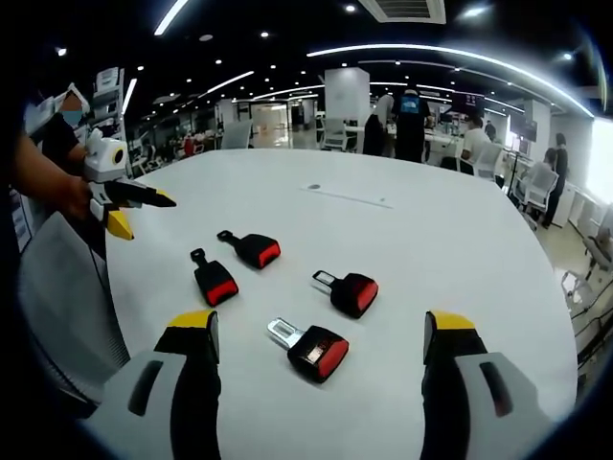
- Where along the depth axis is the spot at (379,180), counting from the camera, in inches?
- It's 27.1 in away.
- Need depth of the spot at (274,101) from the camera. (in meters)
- 5.766 m or so.
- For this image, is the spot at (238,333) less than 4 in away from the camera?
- no
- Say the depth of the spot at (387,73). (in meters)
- The spot at (387,73) sits about 4.630 m away.
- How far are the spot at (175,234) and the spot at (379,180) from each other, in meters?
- approx 0.662 m
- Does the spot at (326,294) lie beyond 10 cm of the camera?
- yes
